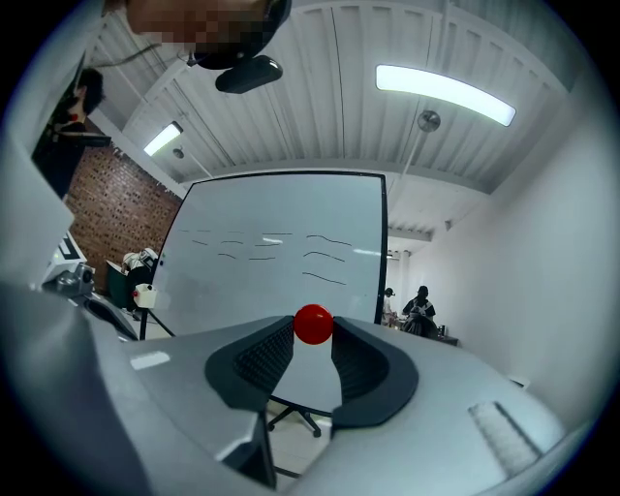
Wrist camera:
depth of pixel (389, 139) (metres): 1.30
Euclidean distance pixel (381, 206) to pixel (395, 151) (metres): 1.55
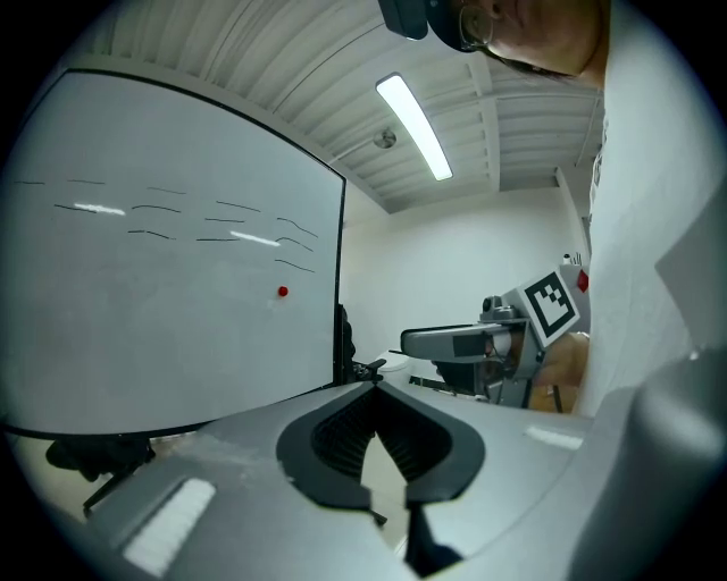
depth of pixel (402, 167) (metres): 1.79
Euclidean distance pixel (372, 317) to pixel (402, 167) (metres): 2.03
